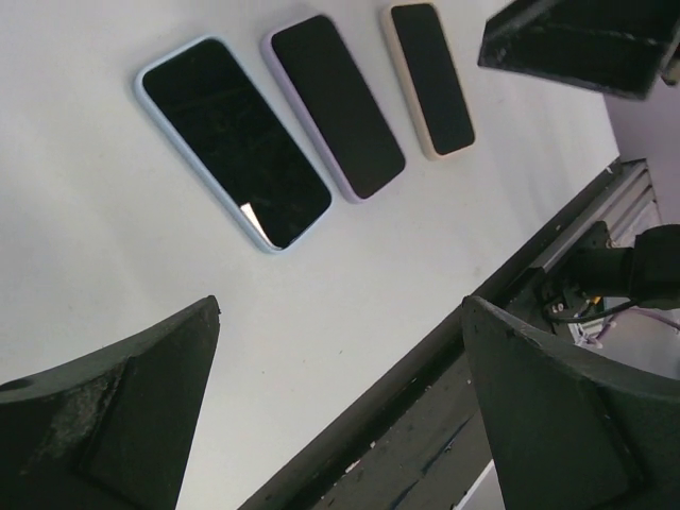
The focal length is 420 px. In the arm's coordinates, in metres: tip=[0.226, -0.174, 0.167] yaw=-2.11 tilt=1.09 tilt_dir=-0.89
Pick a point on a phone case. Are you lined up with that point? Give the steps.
Phone case: at (147, 103)
Going straight down, the gripper lands at: (211, 304)
Gap right in the image ≈ -0.048 m
Gap up in the image ≈ 0.127 m
Image right, in the arm's axes = (cos(yaw), sin(yaw)) = (cos(-2.11), sin(-2.11)) = (-0.513, -0.858)
Image up, in the arm's axes = (-sin(yaw), cos(yaw)) = (0.858, -0.513)
Move = gap right · image right + gap up · image up = -0.048 · (-0.513, -0.858) + 0.127 · (0.858, -0.513) = (0.134, -0.024) m
Target = tip + move = (0.226, -0.174) + (0.134, -0.024) = (0.360, -0.198) m
Length of the move = √(0.134² + (-0.024)²) = 0.136 m
Lined up (within 0.02 m)? 0.136 ≥ 0.02, so no
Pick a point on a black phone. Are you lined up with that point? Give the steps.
Black phone: at (414, 32)
Going straight down, the gripper lands at: (211, 304)
Gap right in the image ≈ 0.181 m
Gap up in the image ≈ 0.259 m
Image right, in the arm's axes = (cos(yaw), sin(yaw)) = (cos(-2.11), sin(-2.11)) = (-0.513, -0.858)
Image up, in the arm's axes = (-sin(yaw), cos(yaw)) = (0.858, -0.513)
Move = gap right · image right + gap up · image up = 0.181 · (-0.513, -0.858) + 0.259 · (0.858, -0.513) = (0.129, -0.288) m
Target = tip + move = (0.226, -0.174) + (0.129, -0.288) = (0.355, -0.462) m
Length of the move = √(0.129² + (-0.288)²) = 0.316 m
Lined up (within 0.02 m)? 0.316 ≥ 0.02, so no
